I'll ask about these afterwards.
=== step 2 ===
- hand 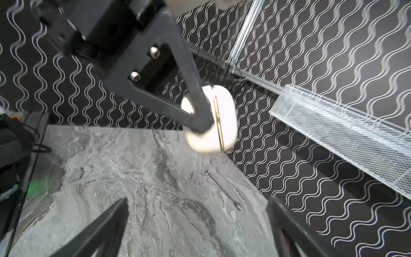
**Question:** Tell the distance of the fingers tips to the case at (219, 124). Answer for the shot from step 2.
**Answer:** Approx. 56 millimetres.

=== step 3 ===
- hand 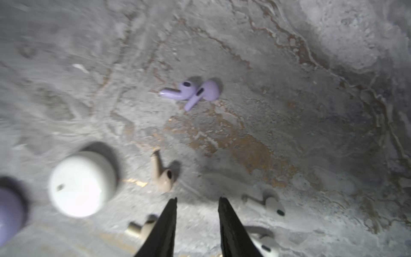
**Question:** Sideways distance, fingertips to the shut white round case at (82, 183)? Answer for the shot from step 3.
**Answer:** 89 millimetres left.

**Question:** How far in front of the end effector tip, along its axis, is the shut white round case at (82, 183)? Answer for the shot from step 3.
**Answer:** Approx. 19 millimetres.

